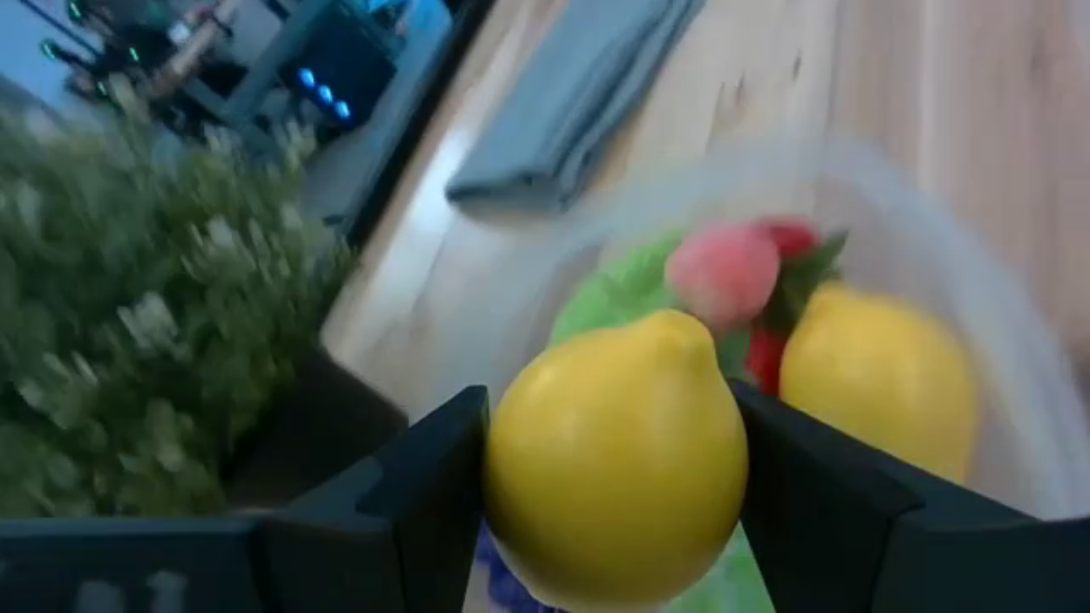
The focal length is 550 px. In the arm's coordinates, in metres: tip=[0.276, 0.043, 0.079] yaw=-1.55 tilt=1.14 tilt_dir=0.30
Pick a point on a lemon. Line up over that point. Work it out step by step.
Lemon: at (613, 457)
Going straight down, the gripper lands at: (744, 543)
Gap right in the picture ≈ 0.012 m (as if seen from straight overhead; perspective puts the point's pixel left of the landing spot)
Gap up in the picture ≈ -0.021 m (as if seen from straight overhead; perspective puts the point's pixel above the landing spot)
Picture right, in the arm's axes = (cos(yaw), sin(yaw)) = (cos(-1.55), sin(-1.55)) = (0.021, -1.000)
Picture up, in the arm's axes = (-sin(yaw), cos(yaw)) = (1.000, 0.021)
Move = gap right × picture right + gap up × picture up = 0.012 × (0.021, -1.000) + (-0.021) × (1.000, 0.021) = (-0.021, -0.012) m
New position = tip + move = (0.276, 0.043) + (-0.021, -0.012) = (0.255, 0.031) m
Distance to move = √((-0.021)² + (-0.012)²) = 0.024 m
Lined up before moving (within 0.02 m)? 0.024 ≥ 0.02, so no
